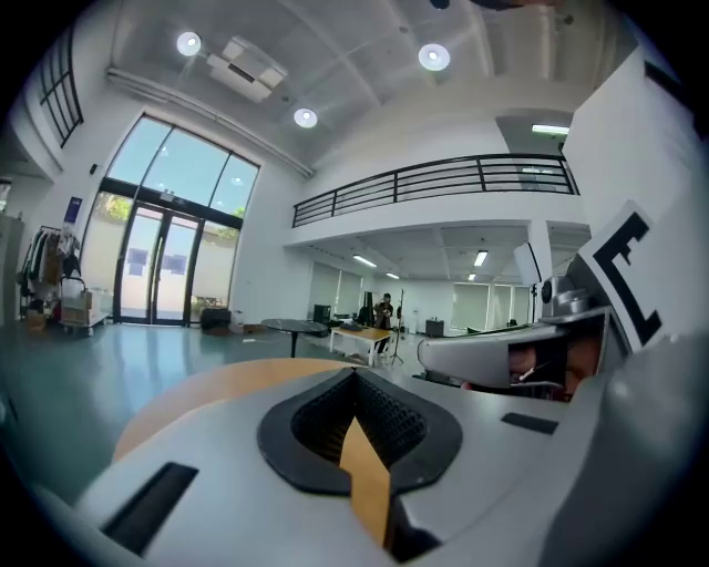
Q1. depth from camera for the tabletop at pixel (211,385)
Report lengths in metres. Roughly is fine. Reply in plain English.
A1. The tabletop at pixel (211,385) is at a depth of 0.4 meters.

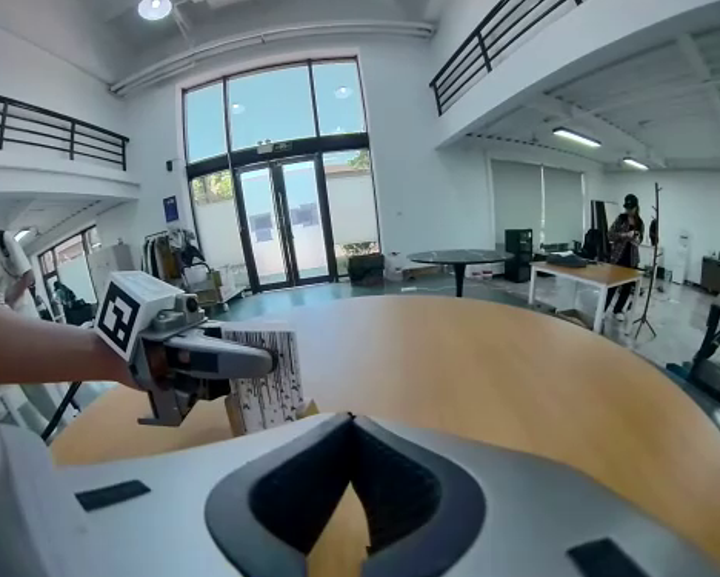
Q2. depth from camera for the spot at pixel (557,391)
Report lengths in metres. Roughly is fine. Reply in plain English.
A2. The spot at pixel (557,391) is at a depth of 0.2 meters.

